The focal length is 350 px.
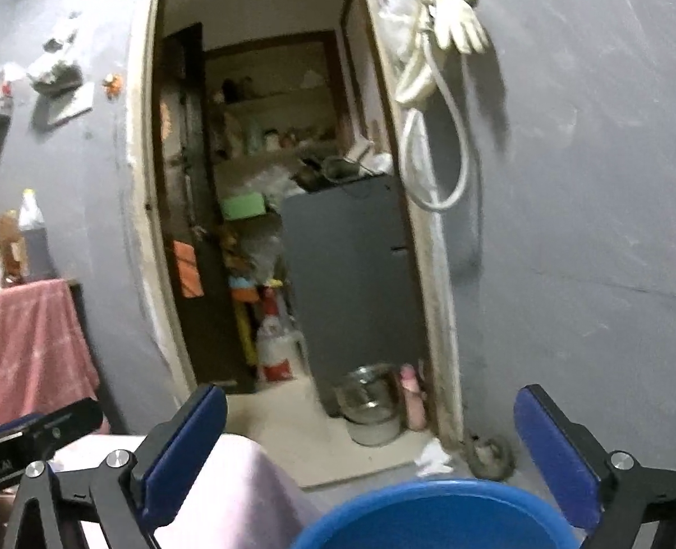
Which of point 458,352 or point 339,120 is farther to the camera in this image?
point 339,120

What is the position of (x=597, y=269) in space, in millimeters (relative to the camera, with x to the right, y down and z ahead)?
(410, -11, 434)

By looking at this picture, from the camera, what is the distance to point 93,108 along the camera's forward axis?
700mm

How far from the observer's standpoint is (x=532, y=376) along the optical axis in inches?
25.88

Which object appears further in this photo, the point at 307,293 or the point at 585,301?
the point at 307,293

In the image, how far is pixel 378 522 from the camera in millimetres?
318

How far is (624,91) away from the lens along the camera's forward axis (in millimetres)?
290

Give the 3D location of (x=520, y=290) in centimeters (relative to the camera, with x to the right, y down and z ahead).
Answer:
(39.5, 3.3, 67.3)

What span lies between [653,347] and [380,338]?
974 millimetres

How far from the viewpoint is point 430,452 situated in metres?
0.920

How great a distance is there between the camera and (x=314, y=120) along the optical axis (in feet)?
6.694

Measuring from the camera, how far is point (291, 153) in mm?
2013

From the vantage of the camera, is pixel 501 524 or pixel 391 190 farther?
pixel 391 190

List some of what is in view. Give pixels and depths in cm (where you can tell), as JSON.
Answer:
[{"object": "doorway", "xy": [280, 226]}, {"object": "steel pot", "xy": [369, 411], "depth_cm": 101.0}, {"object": "white paper scrap", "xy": [434, 464], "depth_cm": 86.5}]

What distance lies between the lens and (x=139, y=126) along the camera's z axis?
2.422 ft

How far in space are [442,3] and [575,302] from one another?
67.1 cm

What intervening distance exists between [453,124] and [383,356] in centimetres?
84.3

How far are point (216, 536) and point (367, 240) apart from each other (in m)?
1.082
